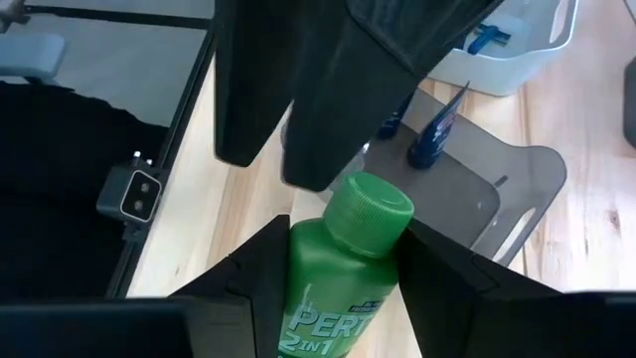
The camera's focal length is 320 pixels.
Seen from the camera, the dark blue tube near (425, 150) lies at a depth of 11.2 inches.
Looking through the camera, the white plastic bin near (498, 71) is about 12.5 inches away.
